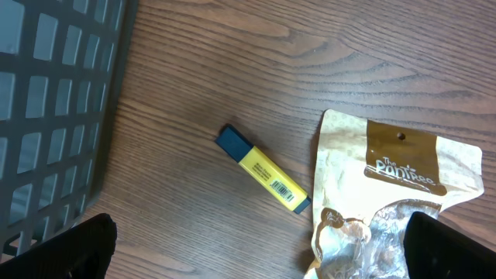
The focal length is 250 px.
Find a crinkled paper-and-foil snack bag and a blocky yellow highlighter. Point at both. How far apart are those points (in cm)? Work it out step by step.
Crinkled paper-and-foil snack bag: at (388, 193), depth ≈ 22.8 cm
Blocky yellow highlighter: at (263, 180), depth ≈ 25.5 cm
Offset across the image ≈ 11.2 cm
Depth offset = 25.5 - 22.8 = 2.7 cm
Distance = sqrt(offset across the image^2 + depth offset^2) = sqrt(11.2^2 + 2.7^2) = 11.5 cm
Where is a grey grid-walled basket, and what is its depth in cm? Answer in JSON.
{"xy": [46, 92], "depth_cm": 15.4}
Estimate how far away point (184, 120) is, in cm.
27.0
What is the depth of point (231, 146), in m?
0.25
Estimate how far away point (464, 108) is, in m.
0.24
